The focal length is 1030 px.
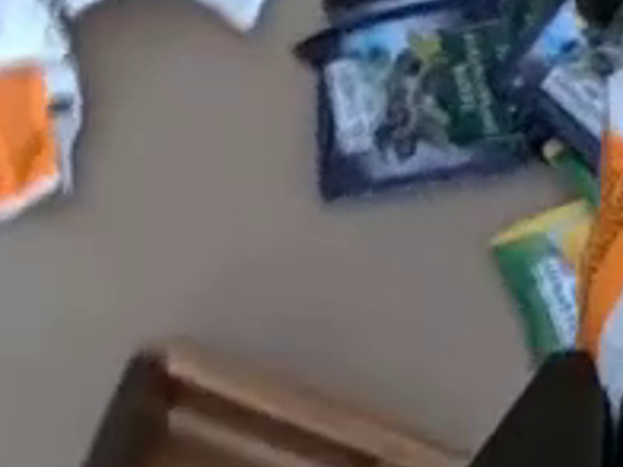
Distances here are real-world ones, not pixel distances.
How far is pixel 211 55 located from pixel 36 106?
6.2 centimetres

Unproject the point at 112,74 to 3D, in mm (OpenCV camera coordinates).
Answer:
(-69, -57, 390)

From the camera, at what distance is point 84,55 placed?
39.2 centimetres

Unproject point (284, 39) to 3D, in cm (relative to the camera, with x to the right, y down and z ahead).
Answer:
(-0.8, -7.1, 38.6)

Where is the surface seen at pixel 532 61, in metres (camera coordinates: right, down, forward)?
(0.078, -0.061, 0.358)

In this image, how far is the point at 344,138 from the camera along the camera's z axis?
14.38 inches

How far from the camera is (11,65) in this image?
0.381 meters

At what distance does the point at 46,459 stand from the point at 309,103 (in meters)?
0.154

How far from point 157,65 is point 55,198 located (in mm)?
59

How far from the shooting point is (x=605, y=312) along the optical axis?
9.9cm

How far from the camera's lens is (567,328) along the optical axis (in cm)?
35.8

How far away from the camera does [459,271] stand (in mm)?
372

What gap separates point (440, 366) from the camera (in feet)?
1.210

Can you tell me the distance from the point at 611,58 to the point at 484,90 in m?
0.048

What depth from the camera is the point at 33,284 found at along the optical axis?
1.260ft

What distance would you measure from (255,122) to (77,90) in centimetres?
6.3

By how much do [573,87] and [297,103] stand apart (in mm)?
101

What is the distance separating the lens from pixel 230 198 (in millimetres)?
382
